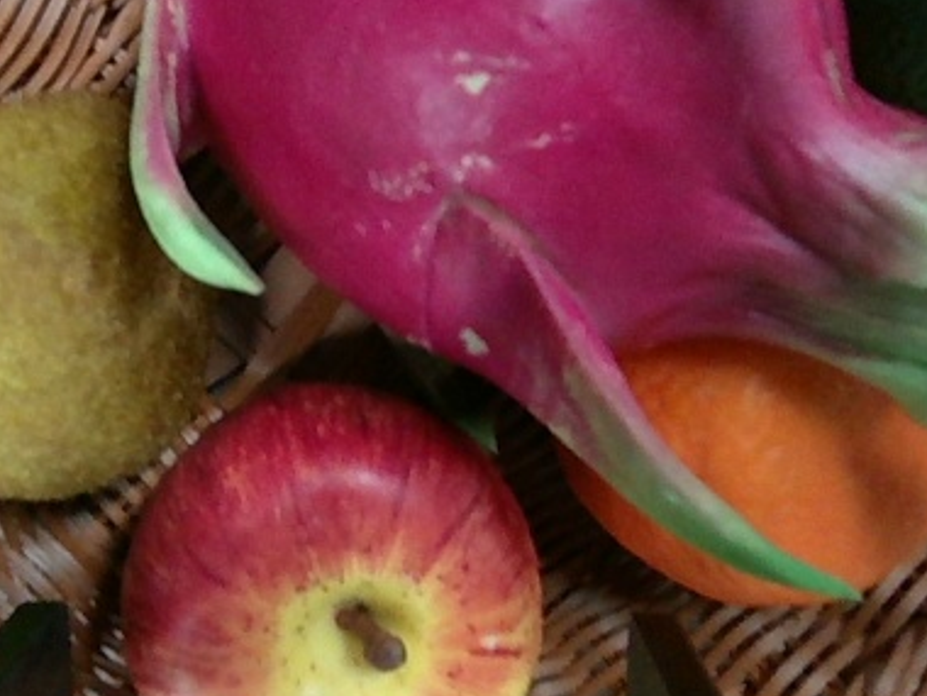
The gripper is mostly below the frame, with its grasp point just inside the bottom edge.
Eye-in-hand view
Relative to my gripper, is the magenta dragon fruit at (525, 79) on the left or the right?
Right.
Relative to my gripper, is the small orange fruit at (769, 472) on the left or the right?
Right.
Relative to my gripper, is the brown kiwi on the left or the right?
Left.
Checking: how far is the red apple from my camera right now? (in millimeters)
About 146mm.
